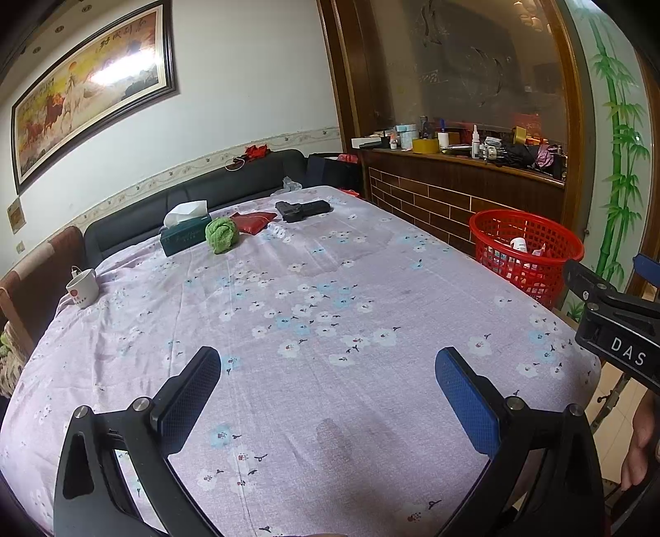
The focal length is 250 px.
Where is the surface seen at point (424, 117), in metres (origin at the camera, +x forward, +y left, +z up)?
(0.875, -0.408, 0.673)

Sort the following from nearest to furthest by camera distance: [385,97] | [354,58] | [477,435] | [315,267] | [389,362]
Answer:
[477,435] < [389,362] < [315,267] < [354,58] < [385,97]

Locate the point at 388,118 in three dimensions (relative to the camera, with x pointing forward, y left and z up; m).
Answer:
(1.293, -0.359, 0.944)

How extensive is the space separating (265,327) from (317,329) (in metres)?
0.061

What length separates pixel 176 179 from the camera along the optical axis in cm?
150.7

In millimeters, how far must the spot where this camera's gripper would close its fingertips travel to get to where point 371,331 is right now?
127

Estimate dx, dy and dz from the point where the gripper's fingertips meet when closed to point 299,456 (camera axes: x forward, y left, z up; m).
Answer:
(0.015, 0.020, -0.093)

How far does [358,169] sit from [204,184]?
981 mm

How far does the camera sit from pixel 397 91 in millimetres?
1097

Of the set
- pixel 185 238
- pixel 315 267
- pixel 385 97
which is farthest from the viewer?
pixel 385 97

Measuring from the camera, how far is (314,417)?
174 millimetres

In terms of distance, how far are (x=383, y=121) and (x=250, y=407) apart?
5.137 ft

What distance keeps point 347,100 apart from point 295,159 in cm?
53.5

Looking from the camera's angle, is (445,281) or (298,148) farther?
(298,148)

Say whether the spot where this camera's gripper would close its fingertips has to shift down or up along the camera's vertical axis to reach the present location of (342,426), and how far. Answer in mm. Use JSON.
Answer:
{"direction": "down", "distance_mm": 78}

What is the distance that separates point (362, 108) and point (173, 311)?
56.67 inches

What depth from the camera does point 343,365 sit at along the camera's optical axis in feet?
0.712

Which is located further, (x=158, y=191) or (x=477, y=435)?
(x=158, y=191)

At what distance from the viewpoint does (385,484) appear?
11.9cm

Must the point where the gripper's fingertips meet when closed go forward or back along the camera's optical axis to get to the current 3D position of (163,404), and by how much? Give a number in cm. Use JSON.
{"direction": "back", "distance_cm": 6.8}

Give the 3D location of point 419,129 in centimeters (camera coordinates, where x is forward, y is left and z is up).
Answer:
(91.5, -39.1, 62.4)

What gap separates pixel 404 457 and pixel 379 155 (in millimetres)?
1237

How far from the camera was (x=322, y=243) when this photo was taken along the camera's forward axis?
1.449 ft

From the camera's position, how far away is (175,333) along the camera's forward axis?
28.2 centimetres

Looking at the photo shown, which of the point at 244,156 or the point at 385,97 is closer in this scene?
the point at 385,97

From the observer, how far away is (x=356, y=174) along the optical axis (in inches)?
56.00

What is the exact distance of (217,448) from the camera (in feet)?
0.497
